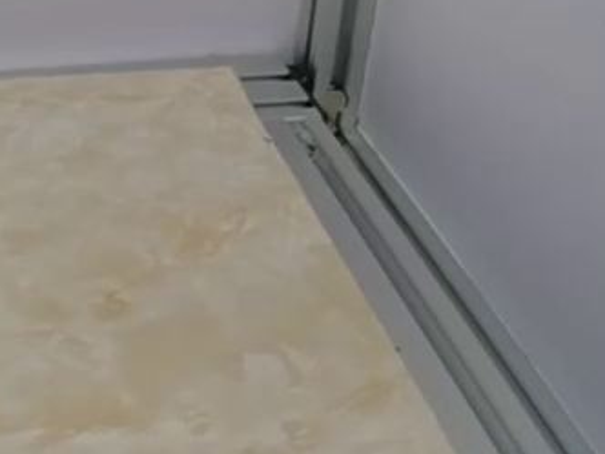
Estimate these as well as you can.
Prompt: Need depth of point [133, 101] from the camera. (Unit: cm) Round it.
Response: 42 cm

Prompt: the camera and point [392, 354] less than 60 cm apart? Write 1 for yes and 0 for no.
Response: 1

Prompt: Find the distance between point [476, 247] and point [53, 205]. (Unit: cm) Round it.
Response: 17 cm

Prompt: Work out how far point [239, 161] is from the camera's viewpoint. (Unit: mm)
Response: 384 mm

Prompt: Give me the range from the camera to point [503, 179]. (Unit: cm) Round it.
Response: 37 cm

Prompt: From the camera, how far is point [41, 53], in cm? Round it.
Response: 46 cm

